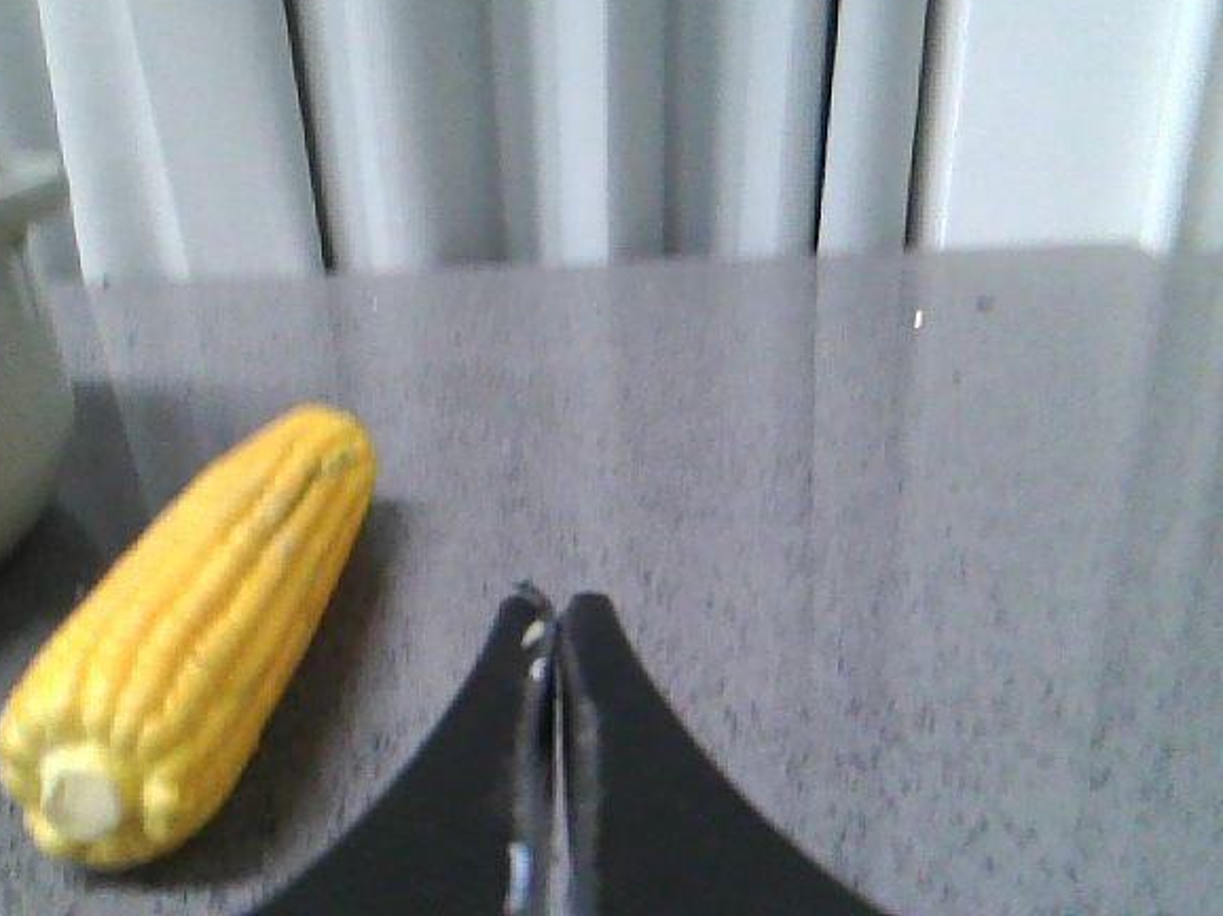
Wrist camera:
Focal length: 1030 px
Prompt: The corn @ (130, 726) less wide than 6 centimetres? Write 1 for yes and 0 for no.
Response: 1

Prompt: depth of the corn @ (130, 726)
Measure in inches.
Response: 7.7 inches

